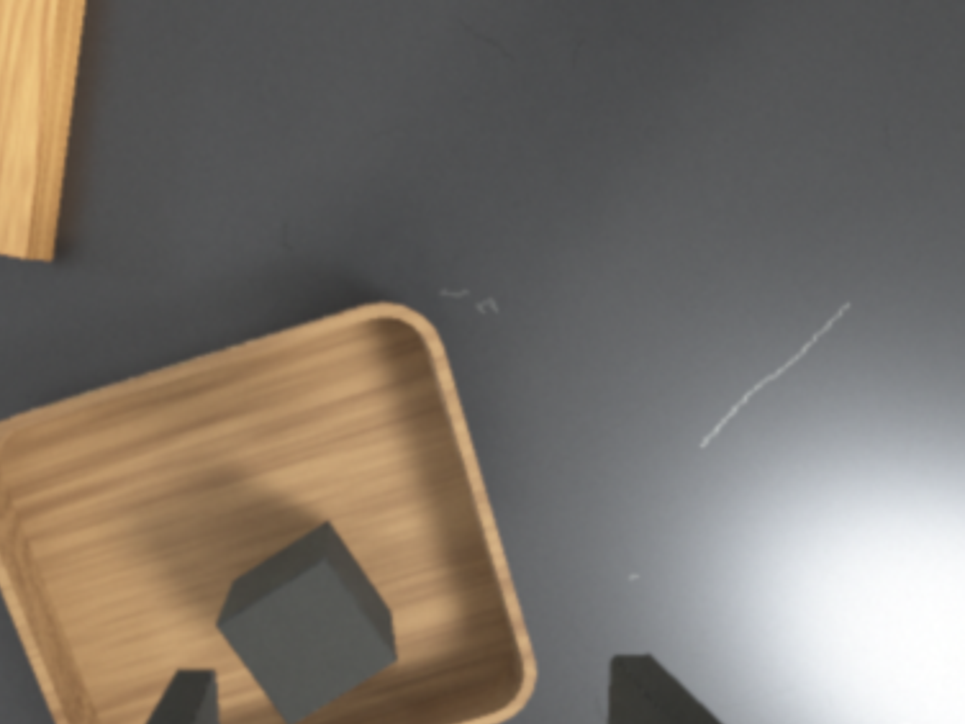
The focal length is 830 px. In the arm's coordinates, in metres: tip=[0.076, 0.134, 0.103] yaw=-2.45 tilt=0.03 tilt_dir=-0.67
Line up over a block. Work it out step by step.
Block: at (309, 625)
Spot straight below the gripper: (392, 563)
Gap right in the picture ≈ -0.020 m
Gap up in the picture ≈ -0.003 m
Picture right, in the arm's axes = (cos(yaw), sin(yaw)) = (cos(-2.45), sin(-2.45)) = (-0.770, -0.638)
Picture up, in the arm's axes = (-sin(yaw), cos(yaw)) = (0.638, -0.770)
Move = gap right × picture right + gap up × picture up = -0.020 × (-0.770, -0.638) + (-0.003) × (0.638, -0.770) = (0.013, 0.015) m
New position = tip + move = (0.076, 0.134) + (0.013, 0.015) = (0.089, 0.149) m
Length of the move = √(0.013² + 0.015²) = 0.01985 m
Already lined up (within 0.02 m)? 0.01985 < 0.02, so yes
